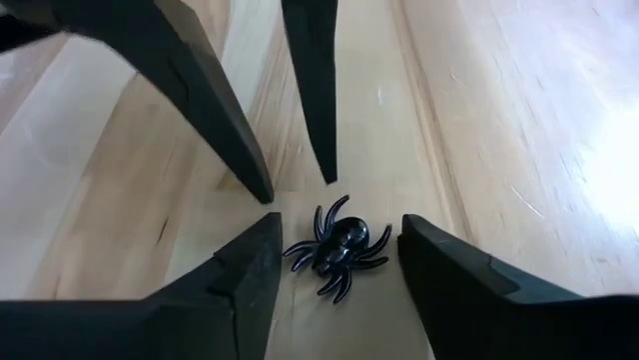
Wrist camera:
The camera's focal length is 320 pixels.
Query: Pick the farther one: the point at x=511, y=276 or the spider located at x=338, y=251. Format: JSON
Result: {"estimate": "spider located at x=338, y=251"}
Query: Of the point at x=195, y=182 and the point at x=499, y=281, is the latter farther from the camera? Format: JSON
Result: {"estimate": false}
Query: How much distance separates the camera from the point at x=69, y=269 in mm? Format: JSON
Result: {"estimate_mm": 93}
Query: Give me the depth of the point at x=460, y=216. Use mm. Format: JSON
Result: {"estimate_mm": 102}
